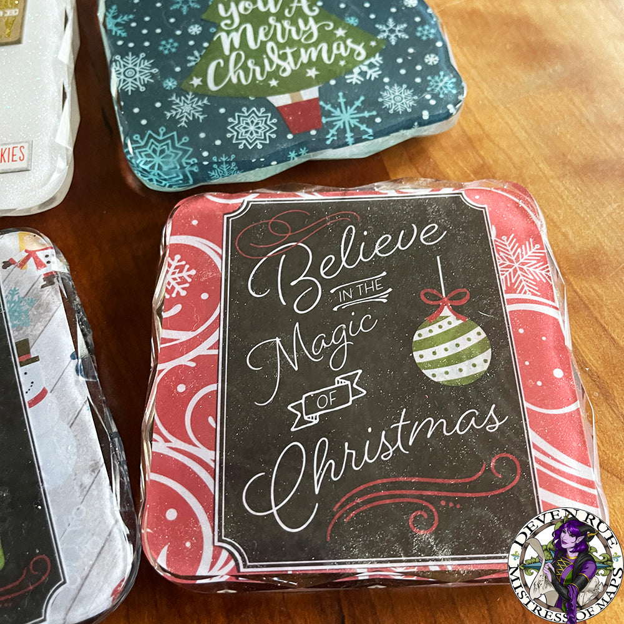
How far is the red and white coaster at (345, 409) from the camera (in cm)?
15.8
